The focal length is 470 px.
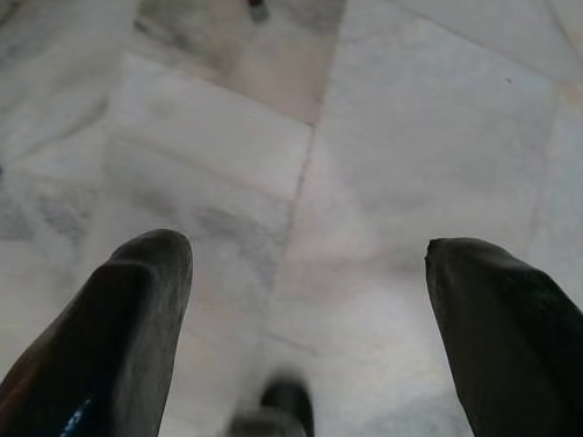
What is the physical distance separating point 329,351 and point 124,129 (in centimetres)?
44.9

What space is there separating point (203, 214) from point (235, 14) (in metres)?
0.316

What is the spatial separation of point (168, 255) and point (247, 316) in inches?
23.07

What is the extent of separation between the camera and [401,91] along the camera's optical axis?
692 millimetres

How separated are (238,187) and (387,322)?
0.283 metres

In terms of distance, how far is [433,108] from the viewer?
0.688 m

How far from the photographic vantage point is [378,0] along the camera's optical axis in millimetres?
711

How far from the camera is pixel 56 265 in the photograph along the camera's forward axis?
2.227ft

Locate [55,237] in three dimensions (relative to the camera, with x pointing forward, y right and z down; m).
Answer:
(0.686, -0.354, 0.029)

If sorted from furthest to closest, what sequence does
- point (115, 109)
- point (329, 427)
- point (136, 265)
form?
point (115, 109)
point (329, 427)
point (136, 265)

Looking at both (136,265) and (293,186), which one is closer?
(136,265)

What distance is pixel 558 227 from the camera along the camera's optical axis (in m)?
0.665

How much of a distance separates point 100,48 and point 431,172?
57.1 cm

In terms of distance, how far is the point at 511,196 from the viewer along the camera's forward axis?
2.201 feet

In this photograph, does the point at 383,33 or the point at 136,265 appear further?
the point at 383,33

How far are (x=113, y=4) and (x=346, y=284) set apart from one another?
608 mm

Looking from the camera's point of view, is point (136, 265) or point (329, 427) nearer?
point (136, 265)

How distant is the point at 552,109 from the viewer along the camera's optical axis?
0.687m

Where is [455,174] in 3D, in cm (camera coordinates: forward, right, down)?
(67.5, 23.5, -6.3)

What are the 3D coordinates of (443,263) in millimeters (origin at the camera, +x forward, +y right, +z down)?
(93, 30, 9)

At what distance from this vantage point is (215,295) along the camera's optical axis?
25.92 inches

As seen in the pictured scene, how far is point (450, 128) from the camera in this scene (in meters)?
0.684

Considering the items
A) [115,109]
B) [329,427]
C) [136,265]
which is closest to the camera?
[136,265]
